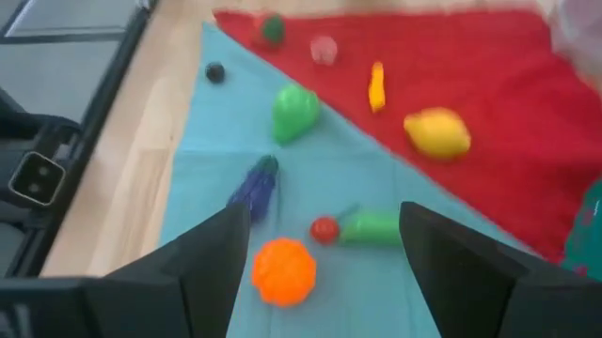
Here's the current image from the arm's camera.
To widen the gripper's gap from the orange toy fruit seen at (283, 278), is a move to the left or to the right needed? right
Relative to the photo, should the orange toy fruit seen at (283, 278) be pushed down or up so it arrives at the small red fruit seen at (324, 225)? up
